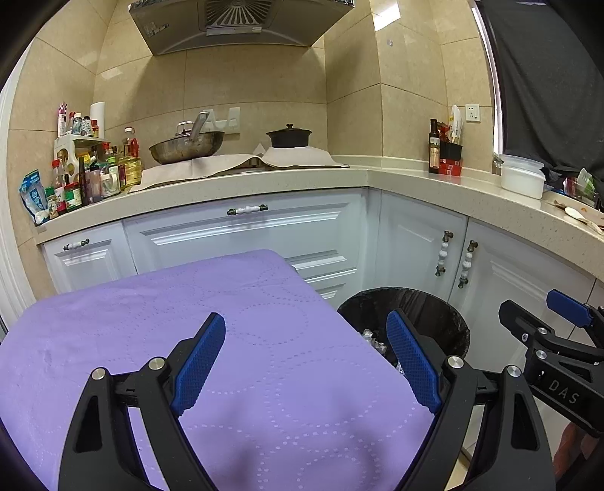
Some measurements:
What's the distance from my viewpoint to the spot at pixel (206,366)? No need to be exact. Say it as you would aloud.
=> Eight centimetres
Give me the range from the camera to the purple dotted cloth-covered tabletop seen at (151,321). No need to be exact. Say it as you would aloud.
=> Thirty centimetres
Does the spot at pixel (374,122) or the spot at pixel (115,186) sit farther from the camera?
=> The spot at pixel (374,122)
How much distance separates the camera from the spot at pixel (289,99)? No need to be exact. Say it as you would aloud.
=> One hundred six centimetres
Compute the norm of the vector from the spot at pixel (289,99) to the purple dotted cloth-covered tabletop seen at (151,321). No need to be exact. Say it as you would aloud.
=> One hundred twenty-two centimetres
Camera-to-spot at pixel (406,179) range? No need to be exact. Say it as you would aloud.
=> Fifty-seven centimetres
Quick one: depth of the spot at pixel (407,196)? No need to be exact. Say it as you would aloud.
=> Sixty centimetres
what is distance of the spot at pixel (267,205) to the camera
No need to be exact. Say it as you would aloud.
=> Sixty-five centimetres
